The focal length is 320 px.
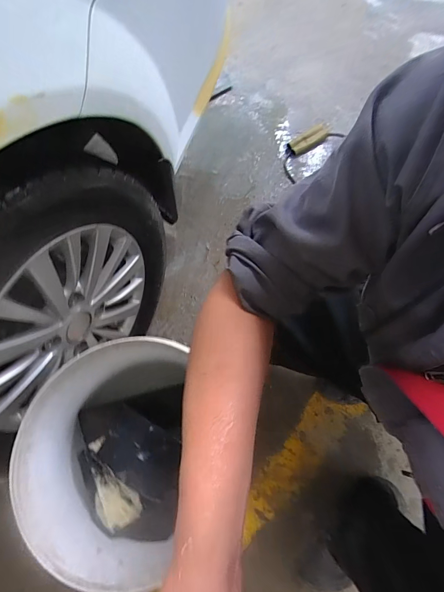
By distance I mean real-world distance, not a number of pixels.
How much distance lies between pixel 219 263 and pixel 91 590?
2.376ft

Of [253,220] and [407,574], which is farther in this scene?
[407,574]

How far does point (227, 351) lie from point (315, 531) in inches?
24.89

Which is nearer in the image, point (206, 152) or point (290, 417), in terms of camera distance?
point (290, 417)

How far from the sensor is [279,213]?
0.302 metres

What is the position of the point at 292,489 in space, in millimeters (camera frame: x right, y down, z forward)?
(160, 439, 733)

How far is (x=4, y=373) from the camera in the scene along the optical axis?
0.479 meters

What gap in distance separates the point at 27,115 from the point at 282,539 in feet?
2.743

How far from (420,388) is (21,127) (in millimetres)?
415

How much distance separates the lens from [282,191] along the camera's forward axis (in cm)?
104.7

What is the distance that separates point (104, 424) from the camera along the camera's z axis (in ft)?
1.882

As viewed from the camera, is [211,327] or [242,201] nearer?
[211,327]

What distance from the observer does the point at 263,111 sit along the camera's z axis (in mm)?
1206

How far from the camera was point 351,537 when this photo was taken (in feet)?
1.945

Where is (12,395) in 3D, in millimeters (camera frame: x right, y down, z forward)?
(-329, 156, 508)

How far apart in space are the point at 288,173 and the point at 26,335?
3.031 ft

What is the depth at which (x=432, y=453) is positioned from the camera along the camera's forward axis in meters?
0.259

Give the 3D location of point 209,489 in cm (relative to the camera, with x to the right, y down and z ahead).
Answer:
(-0.8, 13.1, 21.9)

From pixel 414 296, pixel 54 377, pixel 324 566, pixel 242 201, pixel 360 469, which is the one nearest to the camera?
pixel 414 296

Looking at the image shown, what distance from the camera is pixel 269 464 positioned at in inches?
29.62

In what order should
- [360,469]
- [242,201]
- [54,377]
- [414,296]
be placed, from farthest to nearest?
[242,201] → [360,469] → [54,377] → [414,296]

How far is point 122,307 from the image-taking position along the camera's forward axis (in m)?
0.712

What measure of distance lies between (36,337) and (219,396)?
37.4 cm
